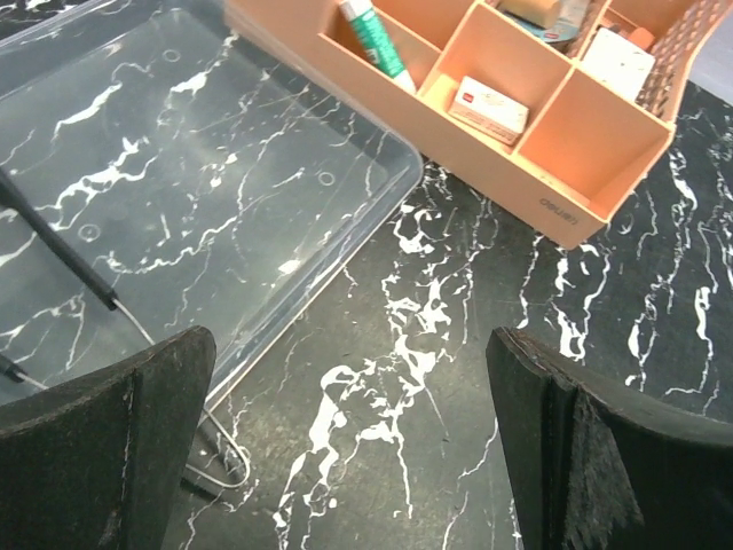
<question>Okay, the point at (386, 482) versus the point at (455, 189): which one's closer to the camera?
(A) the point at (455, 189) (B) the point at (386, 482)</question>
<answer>B</answer>
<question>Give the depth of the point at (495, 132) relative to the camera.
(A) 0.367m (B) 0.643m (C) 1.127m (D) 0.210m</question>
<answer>A</answer>
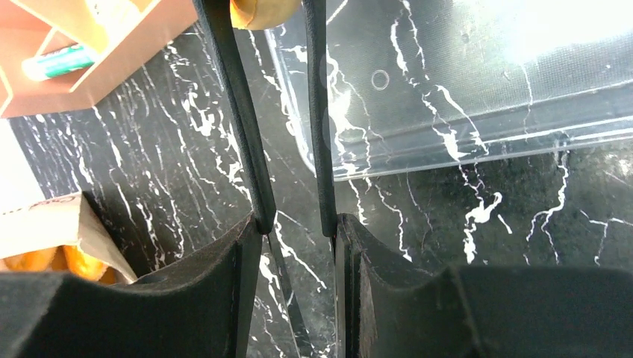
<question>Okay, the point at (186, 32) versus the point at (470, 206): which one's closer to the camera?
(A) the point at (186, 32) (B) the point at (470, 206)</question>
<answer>B</answer>
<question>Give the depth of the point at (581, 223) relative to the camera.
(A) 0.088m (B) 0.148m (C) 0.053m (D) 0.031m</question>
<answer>B</answer>
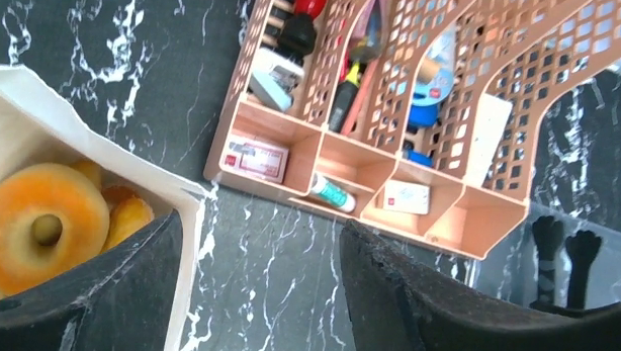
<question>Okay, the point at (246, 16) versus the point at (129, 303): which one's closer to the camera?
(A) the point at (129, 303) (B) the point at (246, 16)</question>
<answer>A</answer>
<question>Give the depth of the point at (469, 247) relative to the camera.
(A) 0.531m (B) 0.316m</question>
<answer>A</answer>
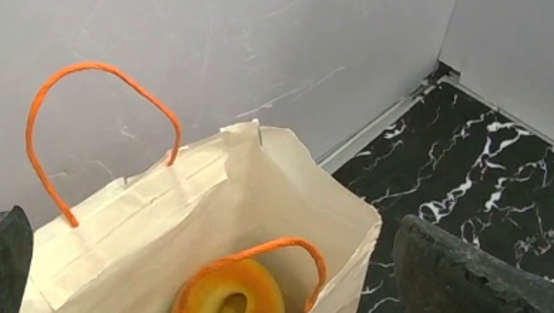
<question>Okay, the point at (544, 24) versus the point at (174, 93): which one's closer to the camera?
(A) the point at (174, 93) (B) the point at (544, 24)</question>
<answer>A</answer>
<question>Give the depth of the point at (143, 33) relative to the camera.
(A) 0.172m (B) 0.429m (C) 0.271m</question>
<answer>B</answer>
